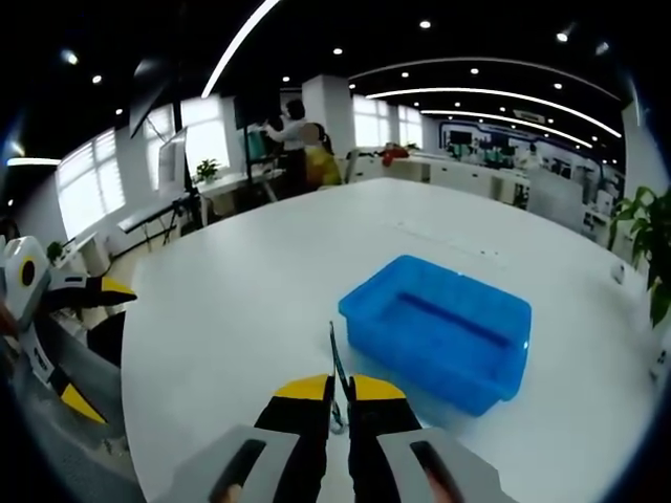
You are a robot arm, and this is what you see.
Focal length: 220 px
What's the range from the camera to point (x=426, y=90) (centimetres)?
344.7 centimetres.
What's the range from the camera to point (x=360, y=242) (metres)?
0.424 metres.
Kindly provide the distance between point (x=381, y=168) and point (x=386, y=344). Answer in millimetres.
3154 millimetres.
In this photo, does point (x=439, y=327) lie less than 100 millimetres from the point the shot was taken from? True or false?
False.
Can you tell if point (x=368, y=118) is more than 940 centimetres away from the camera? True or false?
False.
